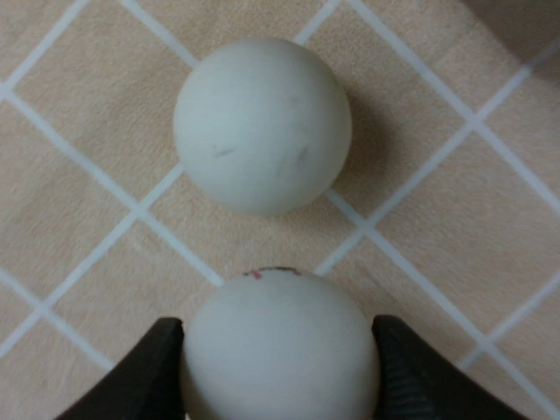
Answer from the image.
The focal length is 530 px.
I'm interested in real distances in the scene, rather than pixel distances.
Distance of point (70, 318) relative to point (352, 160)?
89mm.
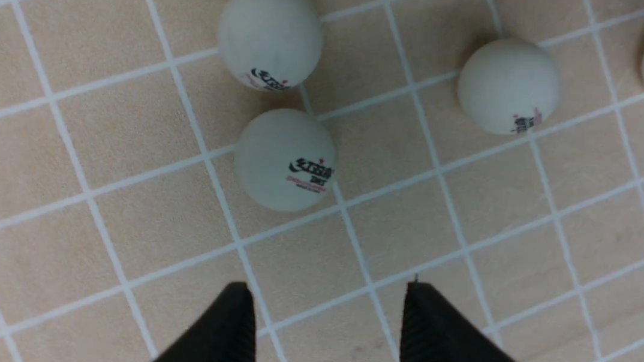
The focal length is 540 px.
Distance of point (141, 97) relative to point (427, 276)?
145mm.
